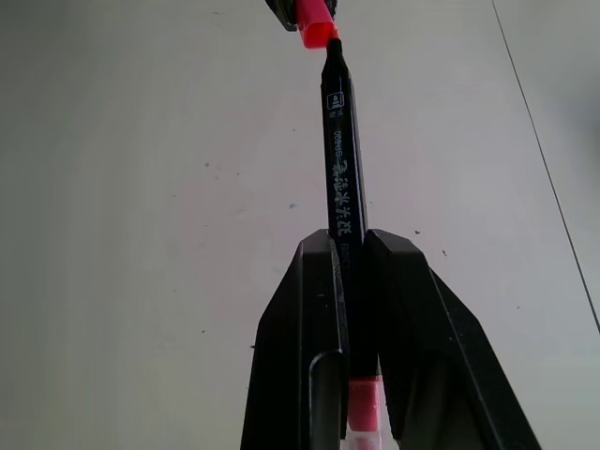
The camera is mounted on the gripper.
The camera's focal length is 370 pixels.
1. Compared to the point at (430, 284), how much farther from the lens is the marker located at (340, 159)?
About 1.4 inches.
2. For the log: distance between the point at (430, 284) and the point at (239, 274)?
About 5.5 inches.
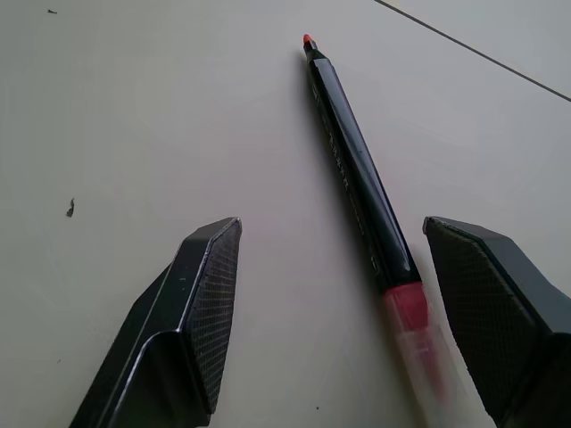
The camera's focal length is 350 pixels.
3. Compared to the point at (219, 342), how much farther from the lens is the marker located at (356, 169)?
About 1.4 inches.
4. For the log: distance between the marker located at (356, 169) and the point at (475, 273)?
About 1.9 inches.
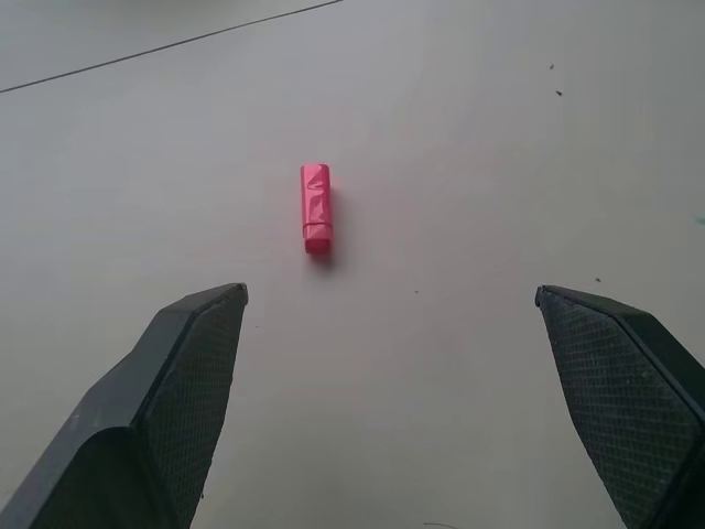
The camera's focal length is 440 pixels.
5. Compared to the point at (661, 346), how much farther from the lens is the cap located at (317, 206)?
About 3.2 inches.
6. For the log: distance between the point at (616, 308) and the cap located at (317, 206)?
About 3.7 inches.
